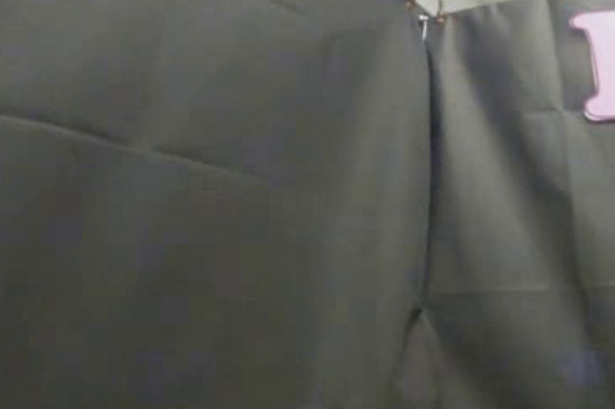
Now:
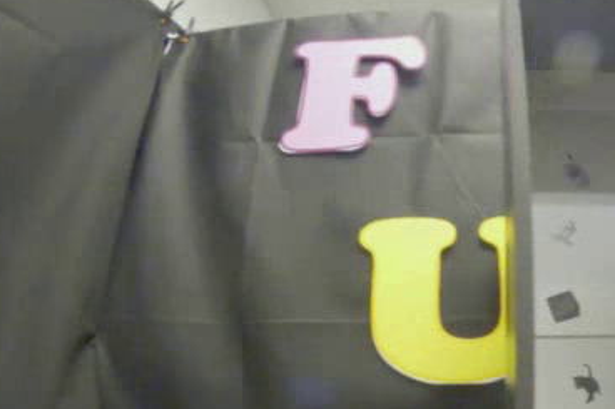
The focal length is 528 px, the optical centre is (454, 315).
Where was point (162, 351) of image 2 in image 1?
[499, 321]
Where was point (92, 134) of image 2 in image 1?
[385, 112]
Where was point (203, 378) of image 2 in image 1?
[544, 345]
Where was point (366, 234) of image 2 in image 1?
out of view
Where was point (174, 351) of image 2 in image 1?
[512, 321]
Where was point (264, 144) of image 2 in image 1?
[569, 113]
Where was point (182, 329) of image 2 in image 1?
[520, 299]
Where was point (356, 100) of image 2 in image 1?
out of view
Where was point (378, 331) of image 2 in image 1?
out of view
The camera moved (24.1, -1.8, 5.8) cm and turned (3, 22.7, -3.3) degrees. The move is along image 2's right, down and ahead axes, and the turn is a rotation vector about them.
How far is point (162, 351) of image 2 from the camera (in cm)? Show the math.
Match in image 1: (499, 321)
Lens distortion: too large to triangulate
Depth ≈ 88.5 cm
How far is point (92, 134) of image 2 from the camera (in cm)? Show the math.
Match in image 1: (385, 112)
Lens distortion: too large to triangulate
Depth ≈ 82.9 cm
